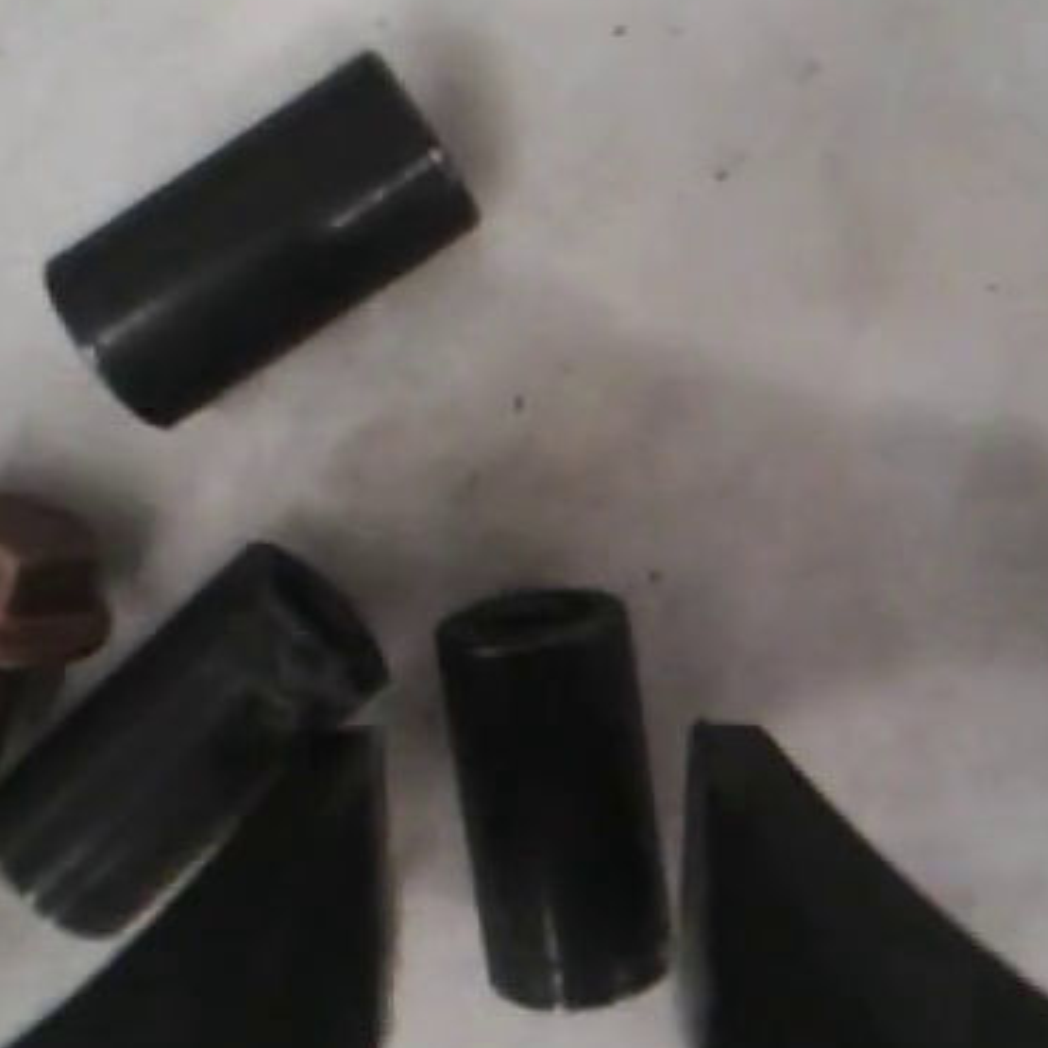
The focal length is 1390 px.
| the short black sleeve grip opening | 0.017 meters |
| the short black sleeve real-world length | 0.037 meters |
